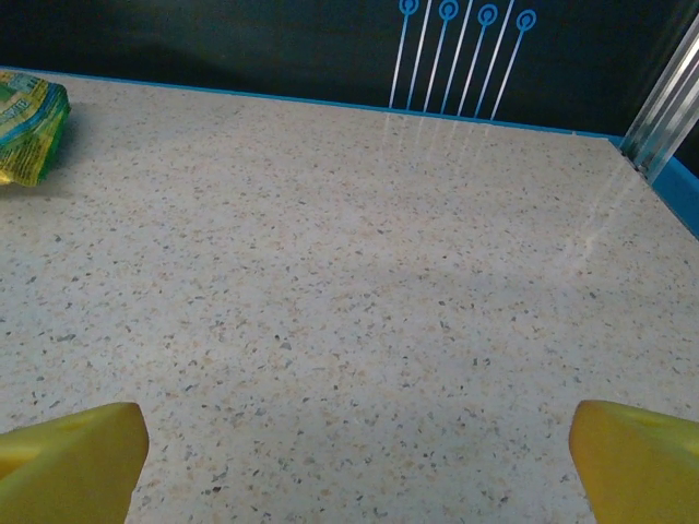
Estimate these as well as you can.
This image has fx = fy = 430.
Prompt: What's the depth to the point at (676, 120)?
Response: In camera coordinates, the point at (676, 120) has a depth of 0.412m.

Prompt: The point at (663, 71) and the point at (424, 238): which of them is farther from the lens?
Response: Ranking the point at (663, 71) and the point at (424, 238) by depth, the farther comes out as the point at (663, 71).

Prompt: Which lies at the greater depth: the point at (452, 140) or the point at (119, 195)?
Response: Between the point at (452, 140) and the point at (119, 195), the greater distance from the camera belongs to the point at (452, 140).

Prompt: Checking: how far is the point at (482, 121) from my camera right now?
Response: From the viewpoint of this photo, the point at (482, 121) is 0.451m away.

Prompt: Are the camera and the point at (205, 120) separated by more than 0.49m?
Response: No.

Prompt: What is the distance between the point at (663, 71) and the point at (119, 195), measured point to point?
Response: distance from the point at (663, 71) to the point at (119, 195) is roughly 0.496m

